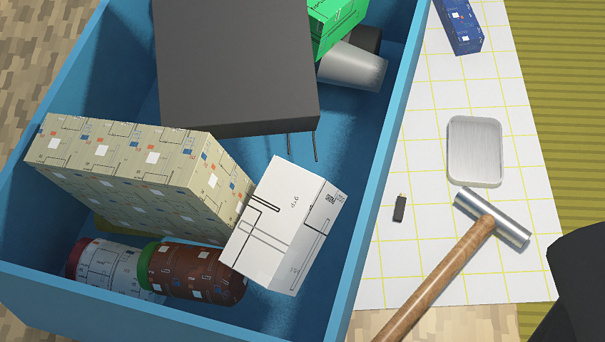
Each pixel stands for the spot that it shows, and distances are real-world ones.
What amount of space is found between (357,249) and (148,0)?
518mm

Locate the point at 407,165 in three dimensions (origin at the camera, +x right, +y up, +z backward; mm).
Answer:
(153, 8, -1027)

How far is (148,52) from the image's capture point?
1061mm

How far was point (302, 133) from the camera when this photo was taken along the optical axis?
1055mm

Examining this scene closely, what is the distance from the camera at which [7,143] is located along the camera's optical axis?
1058 mm

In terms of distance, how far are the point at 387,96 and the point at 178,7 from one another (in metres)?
0.384

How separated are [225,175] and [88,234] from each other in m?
0.332

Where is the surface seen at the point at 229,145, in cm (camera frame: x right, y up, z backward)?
(-10.8, 3.7, -104.6)

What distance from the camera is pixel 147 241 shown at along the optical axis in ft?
3.178

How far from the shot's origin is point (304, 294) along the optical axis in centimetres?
92.6

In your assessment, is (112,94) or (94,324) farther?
(112,94)

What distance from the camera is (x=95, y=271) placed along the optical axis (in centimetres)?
87.4

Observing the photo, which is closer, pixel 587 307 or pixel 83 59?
pixel 587 307

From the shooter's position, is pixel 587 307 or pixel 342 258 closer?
pixel 587 307

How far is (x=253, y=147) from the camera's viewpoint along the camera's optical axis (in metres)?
1.043

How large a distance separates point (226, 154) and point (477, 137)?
1.519ft

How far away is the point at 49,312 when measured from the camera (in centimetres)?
81.1
